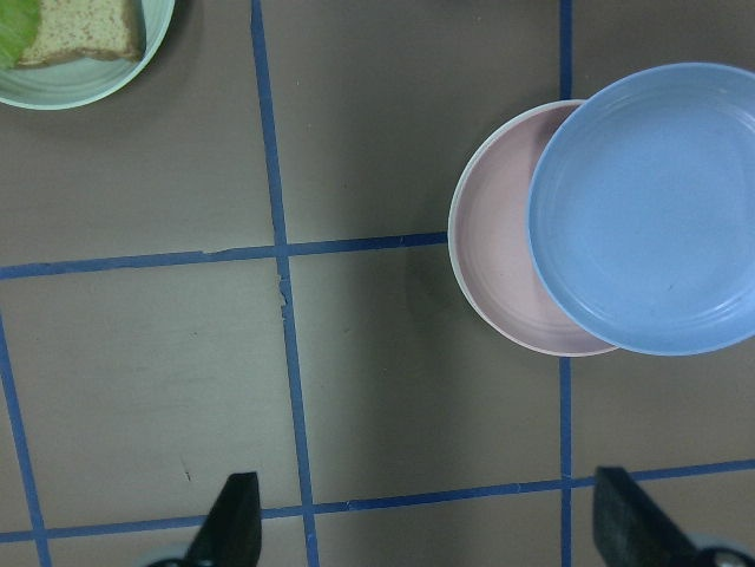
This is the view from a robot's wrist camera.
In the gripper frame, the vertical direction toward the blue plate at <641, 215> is up.
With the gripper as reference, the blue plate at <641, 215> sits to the right.
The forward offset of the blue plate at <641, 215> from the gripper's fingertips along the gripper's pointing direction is 0.311 m.
